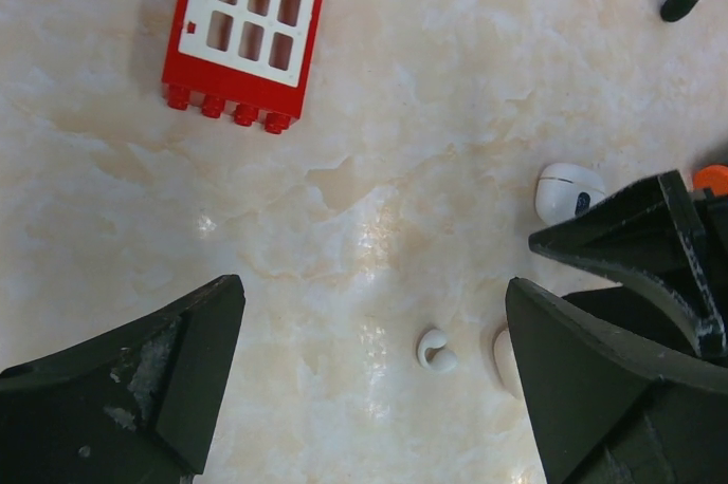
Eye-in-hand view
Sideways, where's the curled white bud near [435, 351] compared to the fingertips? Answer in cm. right: 4
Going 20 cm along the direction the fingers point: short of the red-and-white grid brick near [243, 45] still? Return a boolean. False
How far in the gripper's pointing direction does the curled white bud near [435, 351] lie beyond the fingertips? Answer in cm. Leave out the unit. 5
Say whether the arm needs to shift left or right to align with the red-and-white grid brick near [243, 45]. left
